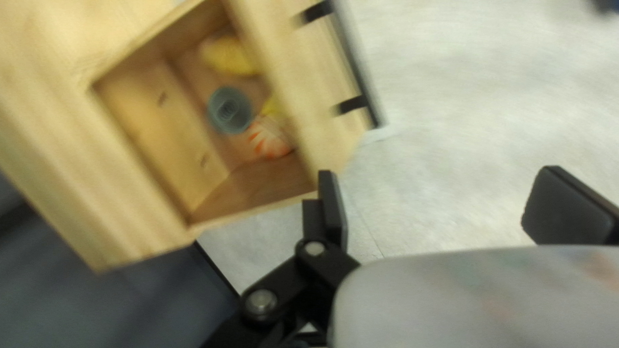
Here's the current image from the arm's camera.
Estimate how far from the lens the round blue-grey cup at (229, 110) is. 15.1 inches.
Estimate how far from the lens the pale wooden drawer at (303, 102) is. 9.2 inches.
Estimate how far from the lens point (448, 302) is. 2.8 inches.
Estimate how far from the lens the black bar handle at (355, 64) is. 10.6 inches.
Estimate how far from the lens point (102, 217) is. 13.9 inches.
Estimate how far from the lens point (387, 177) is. 15.7 inches.
